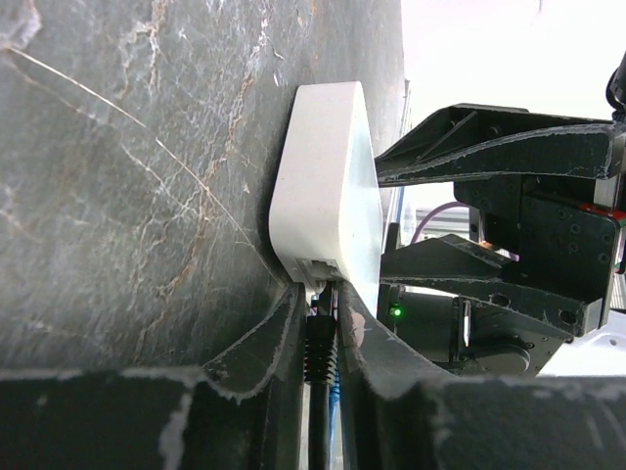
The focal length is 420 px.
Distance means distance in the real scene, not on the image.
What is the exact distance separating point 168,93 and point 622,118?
24.8cm

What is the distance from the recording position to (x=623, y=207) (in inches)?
7.44

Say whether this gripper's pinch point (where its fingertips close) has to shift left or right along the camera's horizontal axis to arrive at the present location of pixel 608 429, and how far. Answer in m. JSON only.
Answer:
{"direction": "right", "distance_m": 0.020}

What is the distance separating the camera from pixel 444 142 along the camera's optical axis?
21.5 cm

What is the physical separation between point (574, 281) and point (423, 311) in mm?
184

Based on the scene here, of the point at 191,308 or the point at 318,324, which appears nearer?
the point at 191,308

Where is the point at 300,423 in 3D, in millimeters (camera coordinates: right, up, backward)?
(-3, -51, -113)

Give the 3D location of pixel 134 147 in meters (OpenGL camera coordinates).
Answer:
(-0.032, 0.016, -0.078)

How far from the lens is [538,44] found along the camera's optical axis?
459 mm

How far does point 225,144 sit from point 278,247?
0.135 feet

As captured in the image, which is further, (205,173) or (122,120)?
(205,173)

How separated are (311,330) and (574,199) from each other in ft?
0.517

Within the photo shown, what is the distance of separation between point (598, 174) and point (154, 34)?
0.173m

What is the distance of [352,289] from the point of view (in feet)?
0.430

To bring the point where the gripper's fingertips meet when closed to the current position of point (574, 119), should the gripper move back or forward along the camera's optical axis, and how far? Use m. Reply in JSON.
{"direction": "forward", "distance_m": 0.026}

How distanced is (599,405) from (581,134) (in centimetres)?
16.8

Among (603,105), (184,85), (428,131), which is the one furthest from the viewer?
(603,105)

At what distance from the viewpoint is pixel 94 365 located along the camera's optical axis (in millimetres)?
72

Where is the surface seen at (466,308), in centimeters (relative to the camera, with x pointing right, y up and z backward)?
(13.8, -6.7, -37.7)

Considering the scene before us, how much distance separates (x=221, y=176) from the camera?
10.8 cm

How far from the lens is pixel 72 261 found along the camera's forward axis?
67 mm

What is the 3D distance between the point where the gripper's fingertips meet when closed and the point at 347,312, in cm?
4.1

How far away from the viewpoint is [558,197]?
0.209 metres

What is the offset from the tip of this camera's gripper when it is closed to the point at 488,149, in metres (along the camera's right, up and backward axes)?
(0.077, 0.058, -0.039)

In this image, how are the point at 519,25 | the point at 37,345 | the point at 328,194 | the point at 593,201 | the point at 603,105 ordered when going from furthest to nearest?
the point at 603,105 → the point at 519,25 → the point at 593,201 → the point at 328,194 → the point at 37,345

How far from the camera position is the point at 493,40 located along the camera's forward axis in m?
0.468

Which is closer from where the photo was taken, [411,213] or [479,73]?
[479,73]
